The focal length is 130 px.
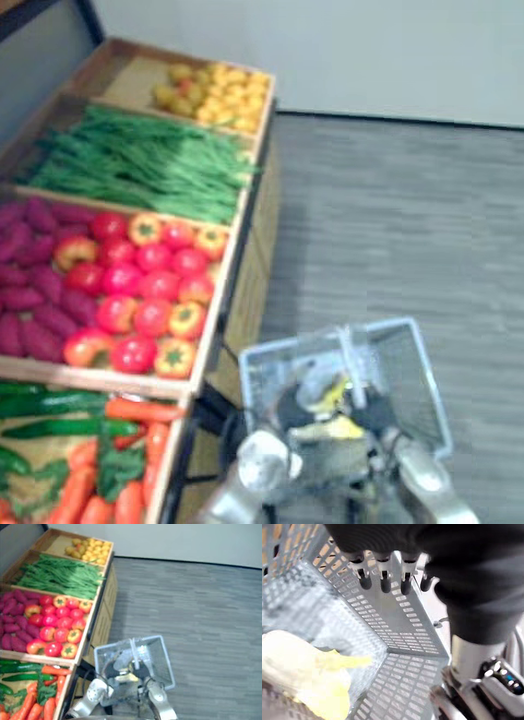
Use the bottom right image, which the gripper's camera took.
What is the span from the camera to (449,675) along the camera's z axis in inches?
4.26

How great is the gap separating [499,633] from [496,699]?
4.5 centimetres

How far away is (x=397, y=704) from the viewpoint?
0.879 ft

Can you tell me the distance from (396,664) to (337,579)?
23.6cm

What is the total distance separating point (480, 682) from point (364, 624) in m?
0.277

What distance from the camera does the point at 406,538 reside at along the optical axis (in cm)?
6.2

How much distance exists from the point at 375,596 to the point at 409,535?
0.192 m

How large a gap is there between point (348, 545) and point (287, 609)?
20.4 cm

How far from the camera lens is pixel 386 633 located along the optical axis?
1.080 feet

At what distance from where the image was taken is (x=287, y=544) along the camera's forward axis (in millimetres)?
158

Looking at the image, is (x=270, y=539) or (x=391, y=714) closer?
(x=270, y=539)

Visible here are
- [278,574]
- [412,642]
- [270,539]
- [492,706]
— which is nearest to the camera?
[492,706]

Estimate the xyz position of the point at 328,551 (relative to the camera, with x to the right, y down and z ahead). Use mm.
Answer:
(-101, -111, 215)

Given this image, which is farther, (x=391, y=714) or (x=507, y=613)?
(x=391, y=714)

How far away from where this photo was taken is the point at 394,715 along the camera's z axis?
0.256 metres

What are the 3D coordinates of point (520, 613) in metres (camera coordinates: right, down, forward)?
(0.061, -0.004, 0.060)

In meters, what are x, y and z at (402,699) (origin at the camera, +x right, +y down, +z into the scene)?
(0.019, 0.159, 0.269)

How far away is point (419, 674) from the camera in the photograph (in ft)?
0.937

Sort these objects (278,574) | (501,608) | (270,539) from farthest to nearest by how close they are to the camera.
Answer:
(278,574)
(270,539)
(501,608)

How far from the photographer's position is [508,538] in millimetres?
39

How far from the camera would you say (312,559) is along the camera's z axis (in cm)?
24.5

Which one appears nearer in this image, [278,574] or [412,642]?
[278,574]

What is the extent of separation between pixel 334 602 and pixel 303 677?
0.502 ft
